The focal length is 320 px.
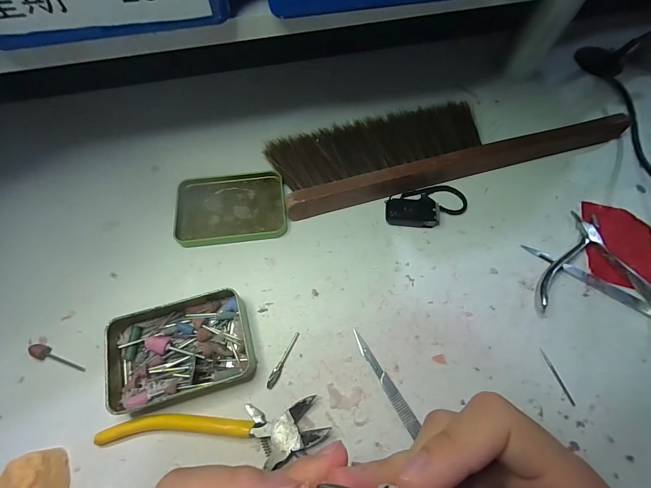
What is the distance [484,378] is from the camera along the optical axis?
23.8 centimetres

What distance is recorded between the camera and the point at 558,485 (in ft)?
0.372

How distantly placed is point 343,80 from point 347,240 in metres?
0.226

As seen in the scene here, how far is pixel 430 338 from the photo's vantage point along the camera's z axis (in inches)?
9.85

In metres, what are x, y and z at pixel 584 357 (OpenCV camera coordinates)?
(0.200, 0.088, 0.246)

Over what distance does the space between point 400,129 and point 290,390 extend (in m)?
0.262

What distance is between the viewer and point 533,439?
4.65 inches

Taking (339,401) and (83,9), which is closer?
(83,9)

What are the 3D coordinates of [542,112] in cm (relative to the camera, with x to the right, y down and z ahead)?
(24.7, -15.0, 36.2)

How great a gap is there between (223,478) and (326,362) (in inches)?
5.03

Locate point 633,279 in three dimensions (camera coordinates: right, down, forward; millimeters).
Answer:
(262, 31, 271)

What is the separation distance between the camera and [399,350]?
245 millimetres

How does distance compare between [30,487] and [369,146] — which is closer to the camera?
[30,487]

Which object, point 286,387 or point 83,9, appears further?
point 286,387

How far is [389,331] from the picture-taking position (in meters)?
0.252

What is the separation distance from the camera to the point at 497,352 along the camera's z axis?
0.808 feet

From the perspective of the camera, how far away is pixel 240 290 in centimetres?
26.2

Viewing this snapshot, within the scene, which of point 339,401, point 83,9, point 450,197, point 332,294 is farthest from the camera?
point 450,197

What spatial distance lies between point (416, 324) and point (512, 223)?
0.140 meters

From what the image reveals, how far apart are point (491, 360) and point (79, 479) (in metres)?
0.298

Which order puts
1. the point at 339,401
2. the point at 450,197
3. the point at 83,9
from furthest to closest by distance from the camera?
the point at 450,197 > the point at 339,401 > the point at 83,9

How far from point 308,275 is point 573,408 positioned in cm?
21.9

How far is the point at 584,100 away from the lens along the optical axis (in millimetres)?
380
